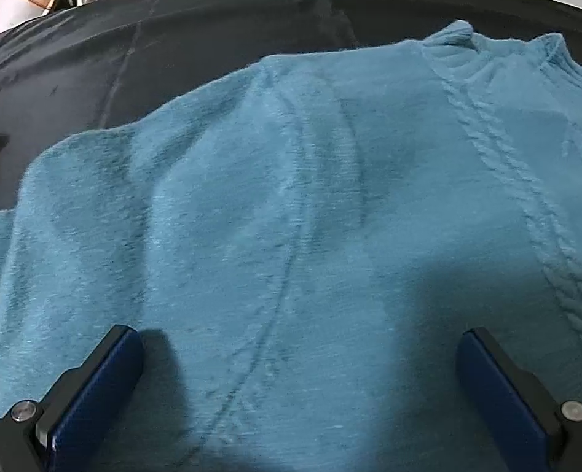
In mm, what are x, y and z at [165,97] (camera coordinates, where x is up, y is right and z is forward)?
(79, -72, 199)

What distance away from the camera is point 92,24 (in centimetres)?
26.9

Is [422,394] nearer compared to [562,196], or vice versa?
[422,394]

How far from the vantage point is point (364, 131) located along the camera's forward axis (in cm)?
15.8

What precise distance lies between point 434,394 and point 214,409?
7.2 cm

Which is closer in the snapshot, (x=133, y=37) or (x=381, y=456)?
(x=381, y=456)

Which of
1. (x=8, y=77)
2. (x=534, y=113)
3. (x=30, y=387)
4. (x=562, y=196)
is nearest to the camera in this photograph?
(x=30, y=387)

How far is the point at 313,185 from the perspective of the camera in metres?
0.143

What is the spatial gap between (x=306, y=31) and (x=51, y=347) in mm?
247

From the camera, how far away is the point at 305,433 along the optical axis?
0.354 ft

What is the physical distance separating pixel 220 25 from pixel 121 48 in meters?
0.077

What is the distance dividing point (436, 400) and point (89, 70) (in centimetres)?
27.9

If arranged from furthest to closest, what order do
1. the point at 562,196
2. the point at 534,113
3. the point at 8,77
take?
1. the point at 8,77
2. the point at 534,113
3. the point at 562,196

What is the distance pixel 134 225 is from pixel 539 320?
158mm

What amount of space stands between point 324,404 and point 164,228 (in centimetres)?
8.4

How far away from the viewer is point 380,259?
0.132m

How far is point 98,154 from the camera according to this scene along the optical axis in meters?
0.153

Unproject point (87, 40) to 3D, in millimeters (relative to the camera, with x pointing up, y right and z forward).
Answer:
(161, -170, 252)

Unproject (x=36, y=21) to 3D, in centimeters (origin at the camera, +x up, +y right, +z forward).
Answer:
(22.8, -27.6, 29.2)

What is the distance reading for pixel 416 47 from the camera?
7.84 inches

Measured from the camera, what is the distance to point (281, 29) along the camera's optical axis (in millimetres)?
245

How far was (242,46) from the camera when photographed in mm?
231

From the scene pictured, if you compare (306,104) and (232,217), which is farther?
(306,104)
